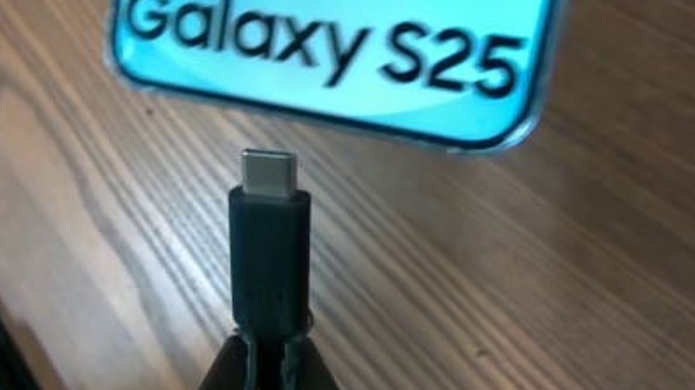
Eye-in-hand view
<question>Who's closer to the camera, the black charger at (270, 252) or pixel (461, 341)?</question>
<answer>For the black charger at (270, 252) versus pixel (461, 341), closer to the camera is the black charger at (270, 252).</answer>
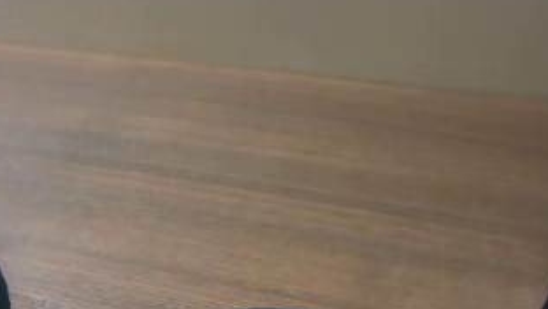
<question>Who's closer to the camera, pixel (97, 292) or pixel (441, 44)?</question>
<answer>For pixel (97, 292) versus pixel (441, 44), closer to the camera is pixel (97, 292).</answer>
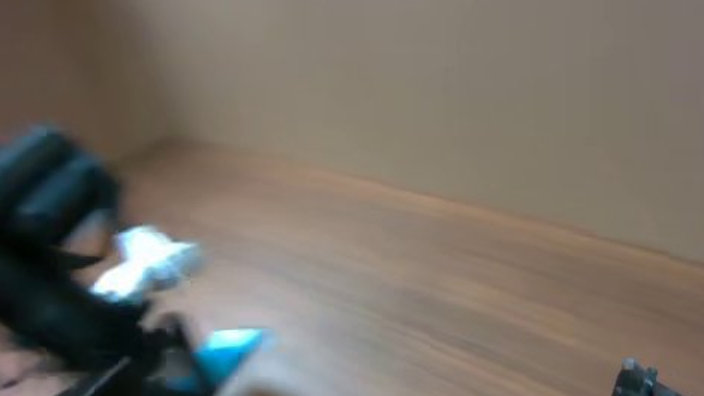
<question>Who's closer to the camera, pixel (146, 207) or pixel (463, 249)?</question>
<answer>For pixel (146, 207) versus pixel (463, 249), closer to the camera is pixel (463, 249).</answer>
